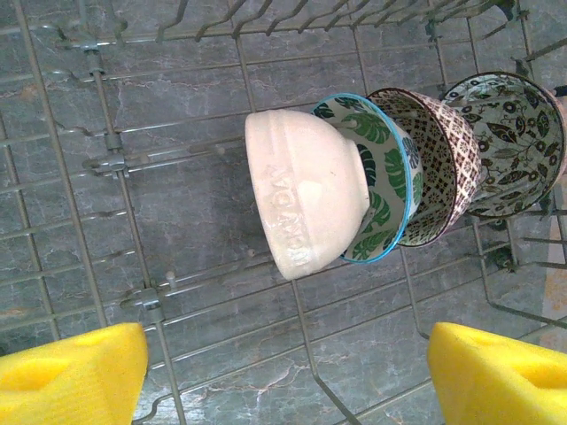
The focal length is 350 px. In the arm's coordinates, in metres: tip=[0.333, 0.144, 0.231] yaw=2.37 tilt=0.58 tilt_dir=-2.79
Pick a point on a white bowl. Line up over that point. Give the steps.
White bowl: pixel (305, 199)
Spot straight below the gripper: (220, 266)
Error right in the picture: about 0.033 m
Error up in the picture: about 0.046 m
Picture right, in the arm's axes = (cos(yaw), sin(yaw)) = (cos(2.37), sin(2.37)) = (-0.717, 0.697)
Picture up, in the arm's axes = (-sin(yaw), cos(yaw)) = (-0.697, -0.717)
Move = error right * picture right + error up * picture up = 0.033 * (-0.717, 0.697) + 0.046 * (-0.697, -0.717) = (-0.056, -0.010) m
Target = tip + move = (0.333, 0.144) + (-0.056, -0.010) = (0.277, 0.134) m
Length of the move = sqrt((-0.056)^2 + (-0.010)^2) = 0.057 m
Lined up before the move (within 0.02 m)? 0.057 >= 0.02, so no
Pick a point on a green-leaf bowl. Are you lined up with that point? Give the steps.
Green-leaf bowl: pixel (385, 173)
Spot straight below the gripper: (220, 266)
Error right in the picture: about 0.122 m
Error up in the picture: about 0.075 m
Picture right, in the arm's axes = (cos(yaw), sin(yaw)) = (cos(2.37), sin(2.37)) = (-0.717, 0.697)
Picture up, in the arm's axes = (-sin(yaw), cos(yaw)) = (-0.697, -0.717)
Move = error right * picture right + error up * picture up = 0.122 * (-0.717, 0.697) + 0.075 * (-0.697, -0.717) = (-0.140, 0.031) m
Target = tip + move = (0.333, 0.144) + (-0.140, 0.031) = (0.193, 0.175) m
Length of the move = sqrt((-0.140)^2 + 0.031^2) = 0.143 m
Lined up (within 0.02 m)? 0.143 >= 0.02, so no
